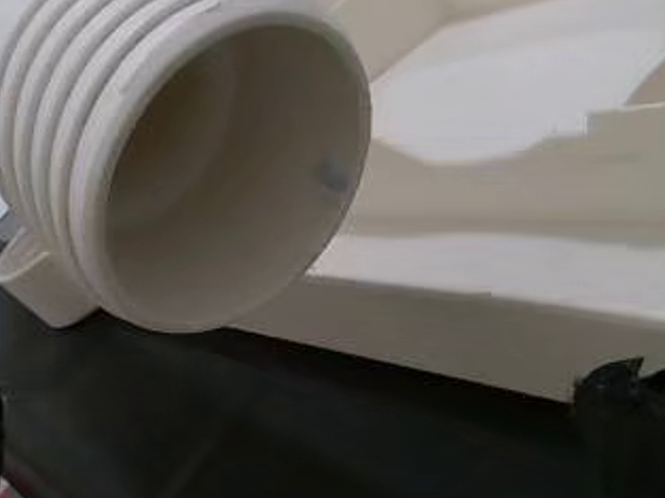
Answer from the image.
What is the distance between the camera and the spot at pixel 270,429 (cm)? ~22.9 cm.
Compute the norm of the vector from the spot at pixel 299,369 to the spot at pixel 348,369. Answer in cm. ~1.9 cm.
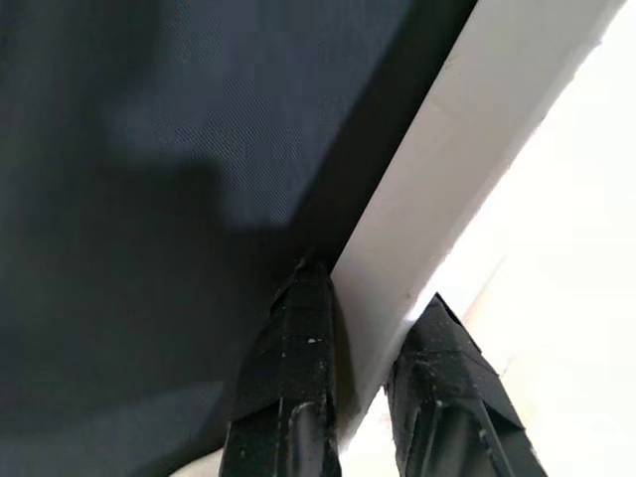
What is the distance between the camera and the spot at pixel 415,66 (cm)? ~9.2 cm.
Compute the norm of the vector from the spot at pixel 375,51 to the spot at pixel 215,84. Answer in cm. ~3.6 cm.
